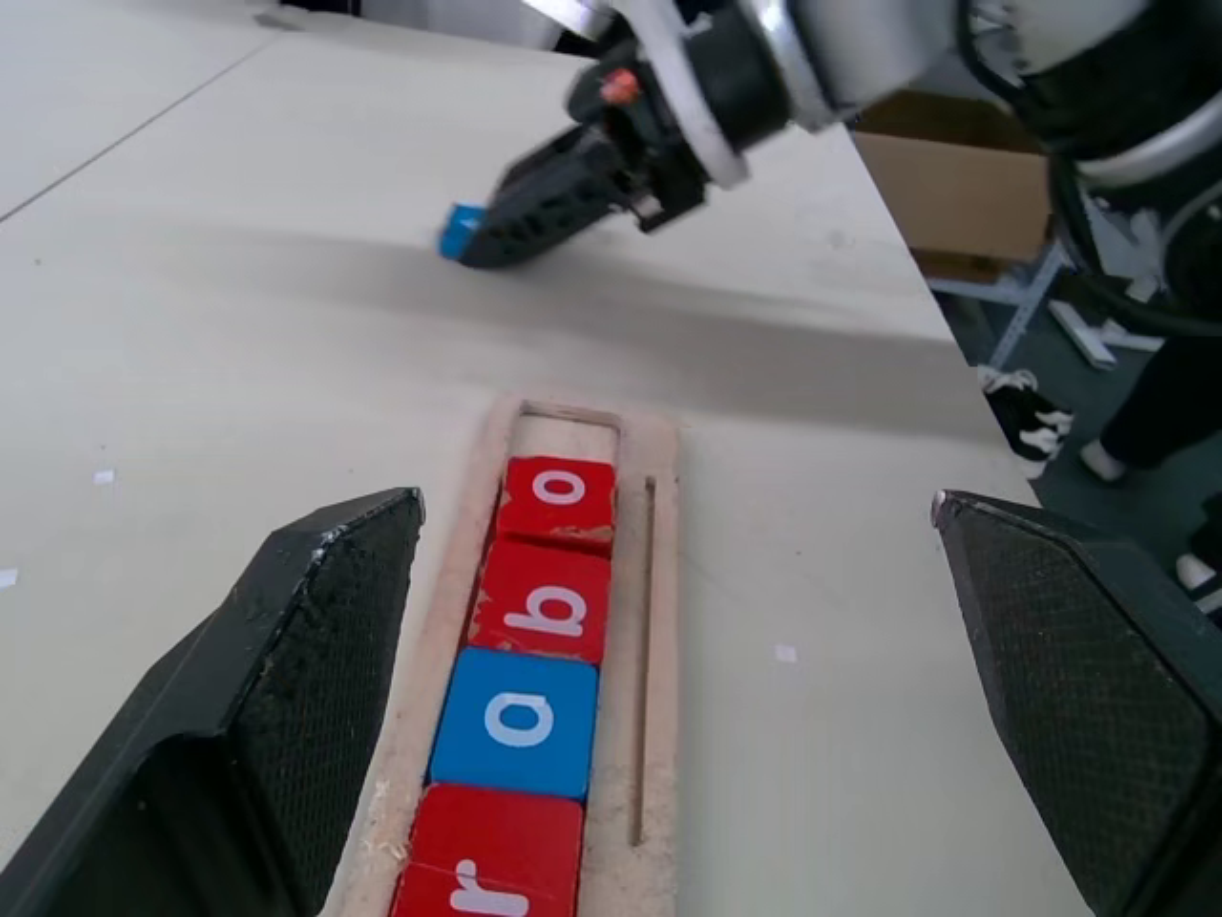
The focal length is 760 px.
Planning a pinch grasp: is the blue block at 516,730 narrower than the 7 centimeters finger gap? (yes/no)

yes

